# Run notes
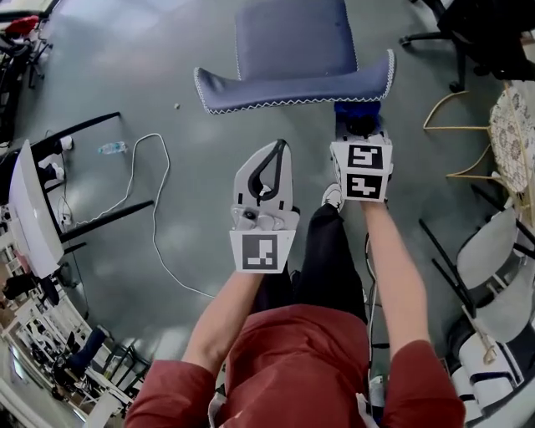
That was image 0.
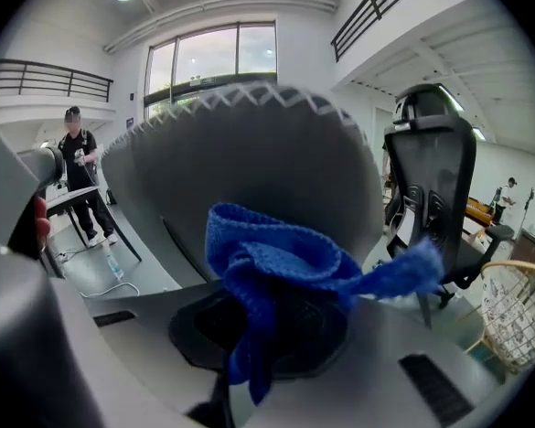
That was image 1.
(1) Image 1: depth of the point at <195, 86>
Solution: 2.2 m.
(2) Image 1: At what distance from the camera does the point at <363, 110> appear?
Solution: 2.2 m.
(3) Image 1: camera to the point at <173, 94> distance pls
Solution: 2.2 m.
